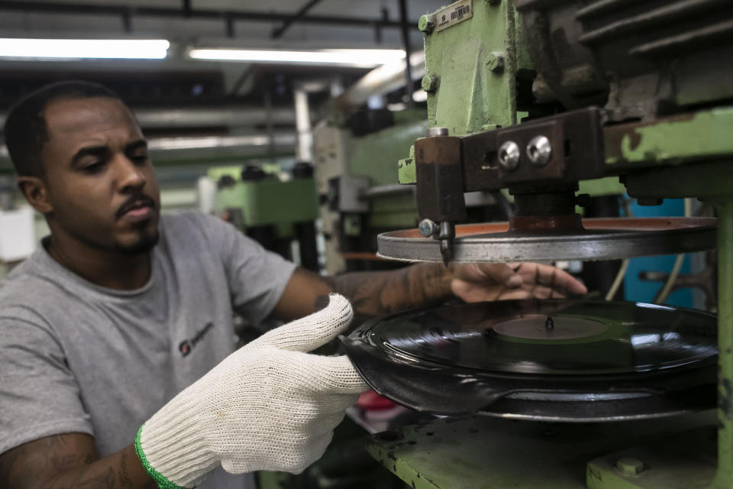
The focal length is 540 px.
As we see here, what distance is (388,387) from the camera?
2.00ft

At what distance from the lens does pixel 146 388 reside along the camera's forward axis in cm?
122

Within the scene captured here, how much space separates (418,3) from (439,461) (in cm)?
462

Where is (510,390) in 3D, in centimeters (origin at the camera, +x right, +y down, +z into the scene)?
(14, 15, 54)

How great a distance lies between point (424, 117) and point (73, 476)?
5.40 feet

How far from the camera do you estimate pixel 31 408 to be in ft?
3.11

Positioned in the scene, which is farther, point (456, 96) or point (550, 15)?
point (456, 96)

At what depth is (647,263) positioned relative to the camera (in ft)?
5.15

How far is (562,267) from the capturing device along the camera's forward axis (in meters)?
1.61

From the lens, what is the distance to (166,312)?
1358 mm

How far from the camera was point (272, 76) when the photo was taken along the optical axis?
482 cm

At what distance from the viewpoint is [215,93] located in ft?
16.7

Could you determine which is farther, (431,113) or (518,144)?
(431,113)

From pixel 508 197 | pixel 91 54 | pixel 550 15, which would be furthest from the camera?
pixel 91 54

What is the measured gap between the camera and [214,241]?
1.54 metres

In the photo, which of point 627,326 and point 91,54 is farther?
point 91,54

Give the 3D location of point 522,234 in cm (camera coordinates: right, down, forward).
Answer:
(18, -1, 62)

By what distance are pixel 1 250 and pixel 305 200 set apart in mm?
2088

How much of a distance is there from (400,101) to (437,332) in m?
3.75

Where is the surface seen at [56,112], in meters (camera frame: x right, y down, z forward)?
(-0.73, -0.31, 1.26)

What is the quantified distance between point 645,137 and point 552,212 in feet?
0.70

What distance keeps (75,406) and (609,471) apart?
0.91 meters

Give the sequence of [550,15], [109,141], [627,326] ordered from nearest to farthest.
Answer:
1. [550,15]
2. [627,326]
3. [109,141]
